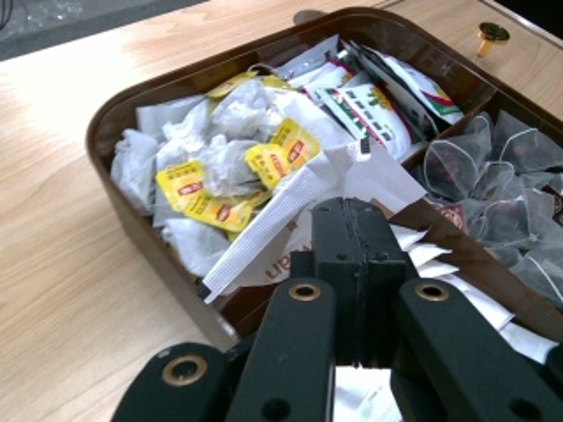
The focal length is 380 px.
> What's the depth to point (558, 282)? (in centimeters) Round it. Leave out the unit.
19
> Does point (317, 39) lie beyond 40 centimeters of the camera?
no
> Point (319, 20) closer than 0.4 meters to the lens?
yes
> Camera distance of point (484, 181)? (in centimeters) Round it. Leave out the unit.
24
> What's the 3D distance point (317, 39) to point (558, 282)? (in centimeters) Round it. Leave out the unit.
23
